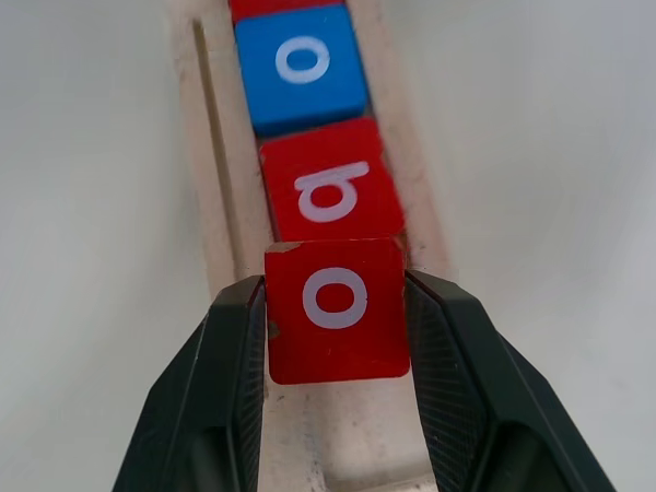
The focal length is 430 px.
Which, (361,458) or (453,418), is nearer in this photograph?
(453,418)

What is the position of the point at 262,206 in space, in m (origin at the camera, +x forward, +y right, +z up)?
(0.116, -0.018, 0.011)

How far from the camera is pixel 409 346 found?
0.094m

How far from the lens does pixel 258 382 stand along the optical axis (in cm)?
7.8

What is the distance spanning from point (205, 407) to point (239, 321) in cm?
1.6

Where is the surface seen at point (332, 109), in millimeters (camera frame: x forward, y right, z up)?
(117, 1, 37)

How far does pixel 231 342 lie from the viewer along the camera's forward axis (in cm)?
6.8

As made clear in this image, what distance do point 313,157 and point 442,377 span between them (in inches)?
2.58

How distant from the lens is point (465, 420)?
64 mm

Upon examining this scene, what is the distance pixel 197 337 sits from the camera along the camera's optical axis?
7.0 cm

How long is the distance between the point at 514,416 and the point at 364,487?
0.201 feet

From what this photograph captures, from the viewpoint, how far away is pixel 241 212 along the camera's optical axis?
116 millimetres

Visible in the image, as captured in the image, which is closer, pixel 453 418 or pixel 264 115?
pixel 453 418

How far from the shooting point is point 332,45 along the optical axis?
0.120 metres

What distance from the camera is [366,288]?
96 millimetres

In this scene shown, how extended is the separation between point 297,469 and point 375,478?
1.9 centimetres

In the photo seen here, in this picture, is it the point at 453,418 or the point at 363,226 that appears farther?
the point at 363,226

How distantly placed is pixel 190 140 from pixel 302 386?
0.073 m

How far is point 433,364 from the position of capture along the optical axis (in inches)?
3.02

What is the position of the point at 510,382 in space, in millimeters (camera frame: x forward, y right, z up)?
(62, 26, -19)

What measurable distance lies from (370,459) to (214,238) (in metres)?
0.069
